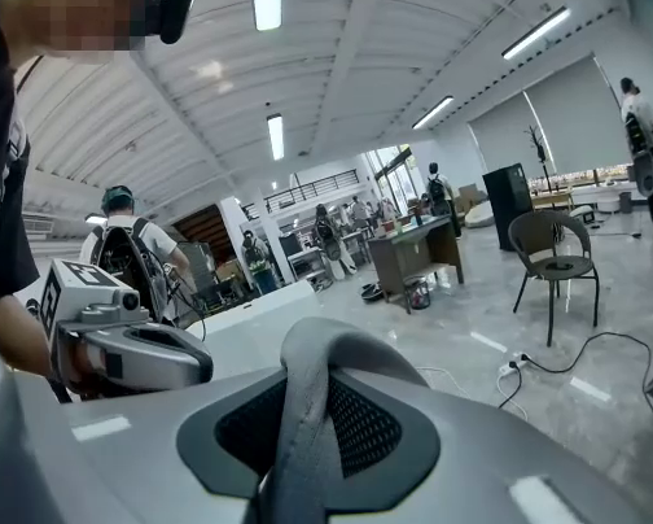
Prompt: Tell me if pixel column 240, row 151 is beyond 16 ft from the camera. (Y/N)
Response: N.

Prompt: what is distance of pixel column 239, row 174 to the camera
[feet]
Response: 11.0 ft.

Prompt: Which is nearer to the camera, would you say: pixel column 255, row 267 or pixel column 349, row 300?
Response: Pixel column 349, row 300.

Prompt: Could you estimate how far pixel column 343, row 90 is from the camera? [feet]
Response: 7.2 ft.

Prompt: camera to pixel column 399, row 101 longer than camera to pixel column 214, row 304? (Y/N)
Response: N.

Prompt: For the log: distance between pixel column 240, row 151 and pixel column 399, row 101? [feet]
Response: 9.4 ft.

